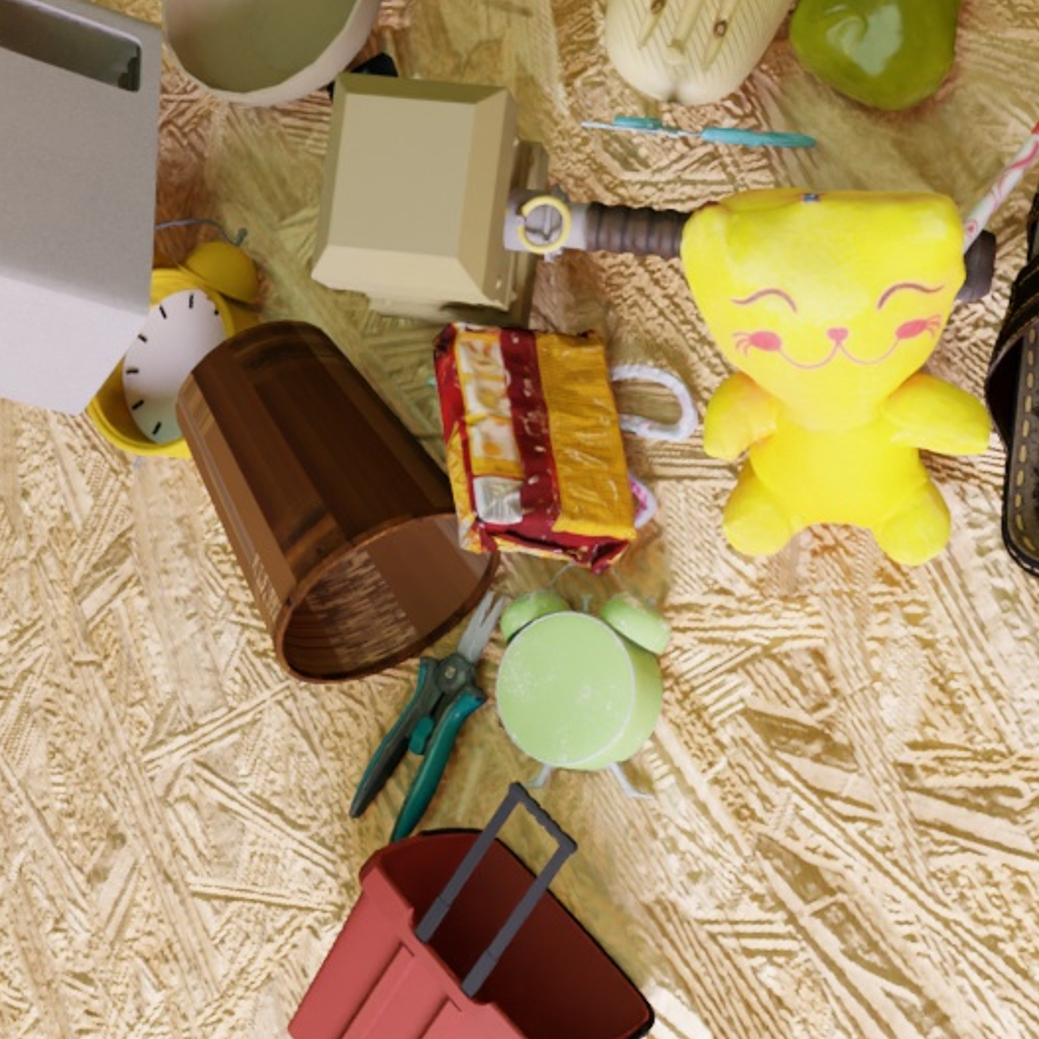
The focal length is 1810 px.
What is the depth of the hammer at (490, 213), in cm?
92.5
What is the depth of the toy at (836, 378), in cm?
85.2
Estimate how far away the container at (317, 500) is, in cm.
99.1
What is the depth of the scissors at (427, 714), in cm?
98.3
